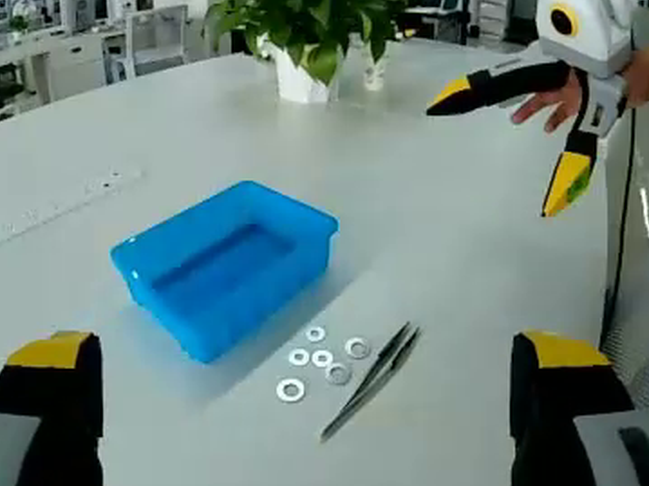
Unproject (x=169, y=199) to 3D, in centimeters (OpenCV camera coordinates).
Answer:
(-19.3, -4.9, 44.6)

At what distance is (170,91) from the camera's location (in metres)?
0.829

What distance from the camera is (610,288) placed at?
326mm

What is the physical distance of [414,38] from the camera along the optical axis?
5.353ft

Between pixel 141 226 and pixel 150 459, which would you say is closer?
pixel 150 459

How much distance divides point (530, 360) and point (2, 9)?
6.198 meters

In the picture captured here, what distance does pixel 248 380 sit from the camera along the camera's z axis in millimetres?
264

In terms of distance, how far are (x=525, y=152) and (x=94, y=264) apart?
0.652 meters

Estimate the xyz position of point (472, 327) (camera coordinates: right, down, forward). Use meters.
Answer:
(0.124, 0.076, 0.303)

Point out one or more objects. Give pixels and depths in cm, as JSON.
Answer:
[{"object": "washers", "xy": [326, 360], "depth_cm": 28.2}]

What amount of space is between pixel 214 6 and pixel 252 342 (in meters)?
0.653

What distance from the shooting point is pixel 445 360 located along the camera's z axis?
0.279m

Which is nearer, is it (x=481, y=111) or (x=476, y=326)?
(x=476, y=326)

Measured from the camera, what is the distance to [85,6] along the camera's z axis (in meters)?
2.247

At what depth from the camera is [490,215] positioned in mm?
434

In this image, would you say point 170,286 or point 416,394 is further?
point 170,286

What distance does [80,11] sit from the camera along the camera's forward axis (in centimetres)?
222.7

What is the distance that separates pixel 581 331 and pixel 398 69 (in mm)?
970
